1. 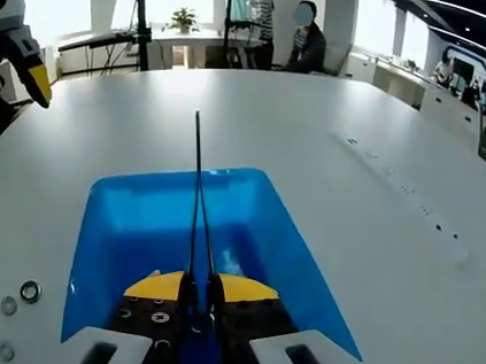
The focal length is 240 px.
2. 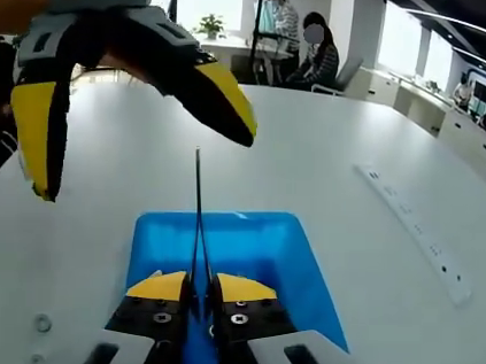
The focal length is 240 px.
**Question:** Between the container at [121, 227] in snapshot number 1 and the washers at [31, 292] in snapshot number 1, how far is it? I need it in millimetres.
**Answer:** 91 mm.

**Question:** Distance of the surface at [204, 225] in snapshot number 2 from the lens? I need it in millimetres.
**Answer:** 177 mm.

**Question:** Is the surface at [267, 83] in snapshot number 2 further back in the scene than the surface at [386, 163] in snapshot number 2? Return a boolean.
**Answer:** True

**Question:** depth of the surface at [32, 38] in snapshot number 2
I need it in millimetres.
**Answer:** 77 mm.

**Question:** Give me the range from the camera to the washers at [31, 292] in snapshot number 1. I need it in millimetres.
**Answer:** 110 mm.

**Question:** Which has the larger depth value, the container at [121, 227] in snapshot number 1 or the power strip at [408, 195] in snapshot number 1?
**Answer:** The power strip.

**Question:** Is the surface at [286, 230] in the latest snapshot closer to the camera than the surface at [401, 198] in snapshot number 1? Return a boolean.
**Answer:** True

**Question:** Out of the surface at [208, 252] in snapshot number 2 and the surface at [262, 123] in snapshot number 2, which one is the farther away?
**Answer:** The surface at [262, 123] in snapshot number 2.

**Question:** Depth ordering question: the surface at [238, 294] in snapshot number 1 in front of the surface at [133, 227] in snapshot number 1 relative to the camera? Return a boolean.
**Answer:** True

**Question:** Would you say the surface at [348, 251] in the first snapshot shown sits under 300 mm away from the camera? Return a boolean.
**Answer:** True

